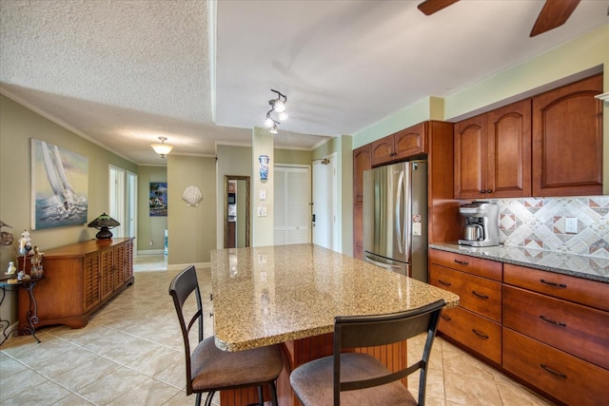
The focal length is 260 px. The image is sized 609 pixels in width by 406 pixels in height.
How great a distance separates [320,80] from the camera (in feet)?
7.00

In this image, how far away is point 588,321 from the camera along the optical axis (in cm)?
143

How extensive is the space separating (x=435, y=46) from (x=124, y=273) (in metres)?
4.73

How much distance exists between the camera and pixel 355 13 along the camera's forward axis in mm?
1387

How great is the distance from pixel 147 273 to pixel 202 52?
14.9ft

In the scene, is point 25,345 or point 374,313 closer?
point 374,313

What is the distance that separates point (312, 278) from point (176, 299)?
26.6 inches

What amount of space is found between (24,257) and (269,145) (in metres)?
2.78

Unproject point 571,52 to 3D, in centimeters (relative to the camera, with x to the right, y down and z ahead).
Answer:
(173, -97, 167)

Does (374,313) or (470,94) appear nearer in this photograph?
(374,313)

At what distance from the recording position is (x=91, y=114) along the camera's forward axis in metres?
3.12

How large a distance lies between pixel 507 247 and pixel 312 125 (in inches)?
95.9

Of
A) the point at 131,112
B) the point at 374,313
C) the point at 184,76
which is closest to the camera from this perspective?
the point at 374,313

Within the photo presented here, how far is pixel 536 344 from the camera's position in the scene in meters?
1.65

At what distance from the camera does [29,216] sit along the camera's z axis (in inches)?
109

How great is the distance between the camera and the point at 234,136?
4.20 meters

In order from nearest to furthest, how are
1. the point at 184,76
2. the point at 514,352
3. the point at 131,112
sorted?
the point at 514,352 < the point at 184,76 < the point at 131,112

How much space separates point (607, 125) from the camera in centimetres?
155

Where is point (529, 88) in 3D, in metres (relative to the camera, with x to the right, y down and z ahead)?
(1.63, -0.83, 1.88)

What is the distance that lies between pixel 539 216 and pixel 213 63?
287 centimetres

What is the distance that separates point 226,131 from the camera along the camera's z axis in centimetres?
391

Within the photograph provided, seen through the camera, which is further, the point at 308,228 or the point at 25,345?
the point at 308,228

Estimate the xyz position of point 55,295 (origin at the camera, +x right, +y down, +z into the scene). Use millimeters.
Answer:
(-2592, 962, 2693)
